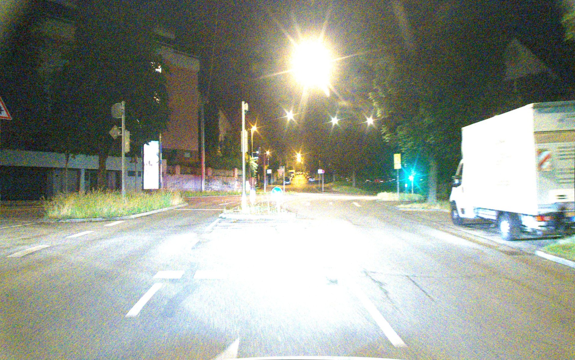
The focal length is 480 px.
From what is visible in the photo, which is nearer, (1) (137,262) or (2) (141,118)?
(1) (137,262)

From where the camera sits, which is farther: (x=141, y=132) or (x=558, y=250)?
(x=141, y=132)

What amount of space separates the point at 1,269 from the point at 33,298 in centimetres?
264

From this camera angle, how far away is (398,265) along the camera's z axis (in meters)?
8.64

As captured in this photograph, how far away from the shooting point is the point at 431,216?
19.6 metres

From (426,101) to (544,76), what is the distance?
1455 cm

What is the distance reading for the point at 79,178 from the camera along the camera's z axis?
41941mm

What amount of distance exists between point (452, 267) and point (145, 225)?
410 inches

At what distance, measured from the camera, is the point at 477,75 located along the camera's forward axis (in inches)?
848

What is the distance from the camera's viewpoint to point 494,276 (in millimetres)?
7686

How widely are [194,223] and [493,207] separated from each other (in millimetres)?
9279

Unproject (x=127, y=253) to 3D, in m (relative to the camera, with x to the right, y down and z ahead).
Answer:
(-3.33, 1.47, 9.76)

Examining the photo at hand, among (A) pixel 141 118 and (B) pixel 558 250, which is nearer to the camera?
(B) pixel 558 250

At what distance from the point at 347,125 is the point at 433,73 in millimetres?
52841

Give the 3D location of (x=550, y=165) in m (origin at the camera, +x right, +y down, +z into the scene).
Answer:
(5.40, -0.24, 10.11)

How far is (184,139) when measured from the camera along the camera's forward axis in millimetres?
50938

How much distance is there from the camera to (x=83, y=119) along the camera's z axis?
26763mm

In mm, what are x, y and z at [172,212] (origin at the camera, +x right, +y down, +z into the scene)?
(-5253, 1492, 21162)

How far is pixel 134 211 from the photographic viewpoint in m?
18.2

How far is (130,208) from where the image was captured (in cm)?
1790

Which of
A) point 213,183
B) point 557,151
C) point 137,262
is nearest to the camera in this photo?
point 137,262

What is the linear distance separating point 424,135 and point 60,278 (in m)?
18.7

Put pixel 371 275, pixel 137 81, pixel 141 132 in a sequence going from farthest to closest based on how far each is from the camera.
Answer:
1. pixel 141 132
2. pixel 137 81
3. pixel 371 275
